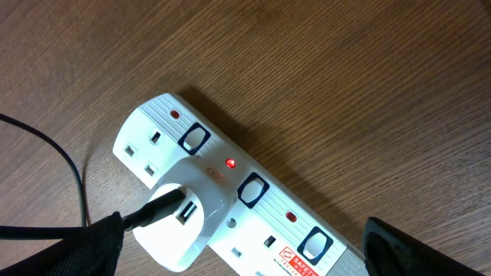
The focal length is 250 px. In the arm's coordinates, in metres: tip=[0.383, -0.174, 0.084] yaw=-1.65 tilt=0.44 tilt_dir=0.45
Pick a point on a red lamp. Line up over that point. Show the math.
Red lamp: pixel (229, 162)
Spot straight below the gripper: (269, 183)
Offset right in the image ≈ -0.028 m
Offset up in the image ≈ 0.013 m
Image right, in the arm's axes = (cos(yaw), sin(yaw)) = (cos(-1.65), sin(-1.65)) = (-0.079, -0.997)
Image up, in the arm's axes = (-sin(yaw), cos(yaw)) = (0.997, -0.079)
Move = offset right × image right + offset up × image up = -0.028 × (-0.079, -0.997) + 0.013 × (0.997, -0.079) = (0.015, 0.027) m
Goal = tip + move = (0.383, -0.174) + (0.015, 0.027) = (0.398, -0.147) m
Length of the move = √(0.015² + 0.027²) = 0.031 m
Lined up before the move (within 0.02 m)? 0.031 ≥ 0.02, so no
